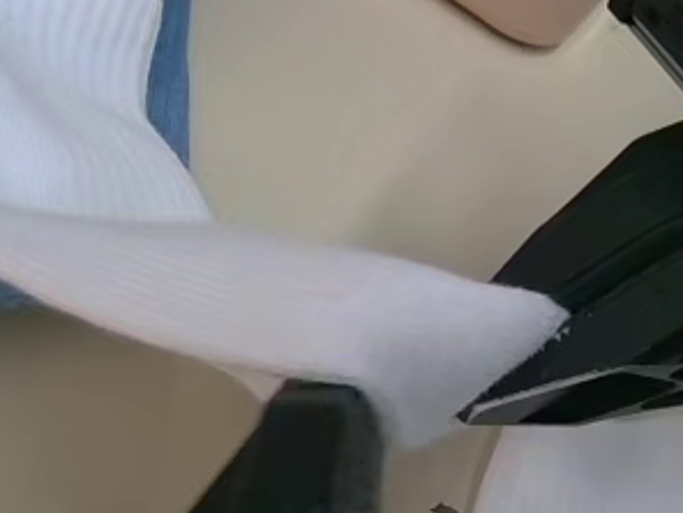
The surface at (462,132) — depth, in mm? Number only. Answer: 284
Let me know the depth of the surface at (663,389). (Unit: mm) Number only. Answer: 123
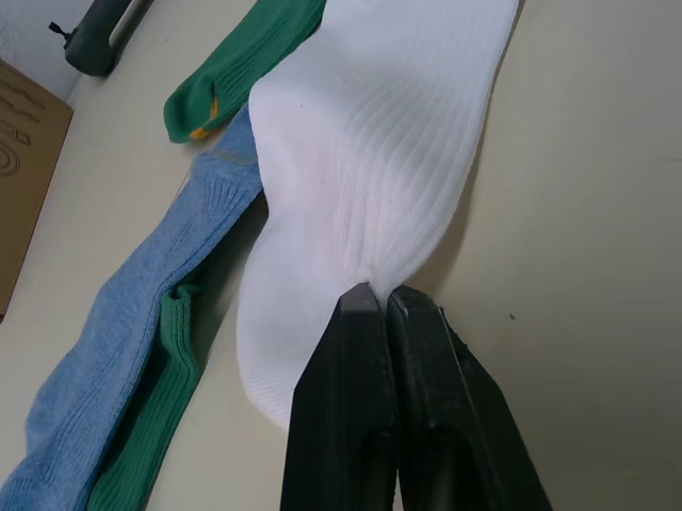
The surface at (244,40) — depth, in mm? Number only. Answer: 231
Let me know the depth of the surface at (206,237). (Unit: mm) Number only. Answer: 163
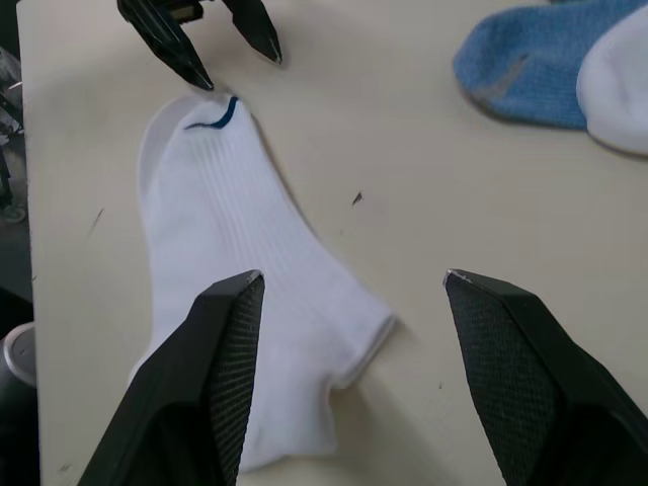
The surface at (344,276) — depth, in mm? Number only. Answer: 165
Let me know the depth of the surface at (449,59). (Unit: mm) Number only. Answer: 237
